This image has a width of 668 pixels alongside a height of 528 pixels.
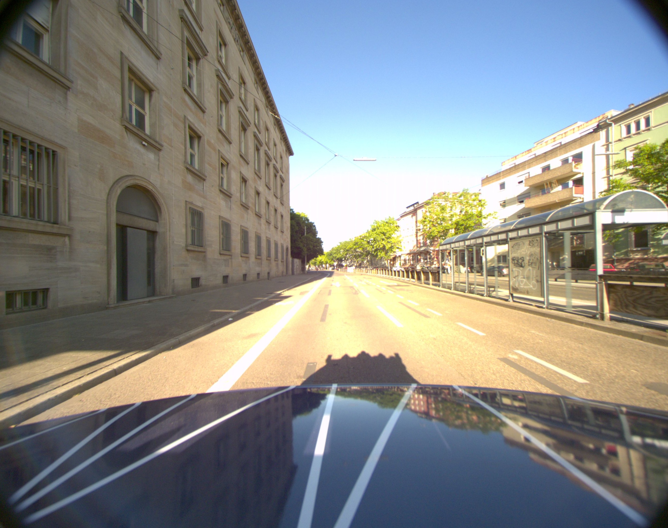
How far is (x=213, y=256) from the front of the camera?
14141 millimetres

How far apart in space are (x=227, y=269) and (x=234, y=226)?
131 inches

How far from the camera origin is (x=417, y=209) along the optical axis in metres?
58.2

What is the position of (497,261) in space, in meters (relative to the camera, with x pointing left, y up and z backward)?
(-6.16, 0.21, -8.90)

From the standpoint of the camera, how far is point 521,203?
3299 cm

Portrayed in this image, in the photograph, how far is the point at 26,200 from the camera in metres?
6.31

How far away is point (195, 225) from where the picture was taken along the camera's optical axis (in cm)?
1271

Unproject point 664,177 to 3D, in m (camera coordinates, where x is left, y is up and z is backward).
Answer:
(-23.91, 6.49, -17.05)

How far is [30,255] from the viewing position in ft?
18.7

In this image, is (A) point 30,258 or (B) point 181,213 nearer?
(A) point 30,258

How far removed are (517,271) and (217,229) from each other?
1530 cm

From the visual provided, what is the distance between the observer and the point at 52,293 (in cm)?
612

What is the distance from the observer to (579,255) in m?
30.8

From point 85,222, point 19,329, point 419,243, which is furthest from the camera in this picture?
point 419,243

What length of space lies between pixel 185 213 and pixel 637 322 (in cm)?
1557

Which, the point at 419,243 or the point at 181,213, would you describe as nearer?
the point at 181,213

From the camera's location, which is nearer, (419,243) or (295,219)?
(295,219)

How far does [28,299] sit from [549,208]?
42633 mm

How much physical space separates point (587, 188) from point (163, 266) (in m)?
39.4

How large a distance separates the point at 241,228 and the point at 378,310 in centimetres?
1382

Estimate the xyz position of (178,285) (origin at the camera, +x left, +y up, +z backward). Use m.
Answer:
(7.34, -0.89, -11.01)

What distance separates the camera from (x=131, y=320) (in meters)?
6.86

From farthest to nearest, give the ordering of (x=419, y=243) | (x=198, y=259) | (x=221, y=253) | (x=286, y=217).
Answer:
1. (x=419, y=243)
2. (x=286, y=217)
3. (x=221, y=253)
4. (x=198, y=259)
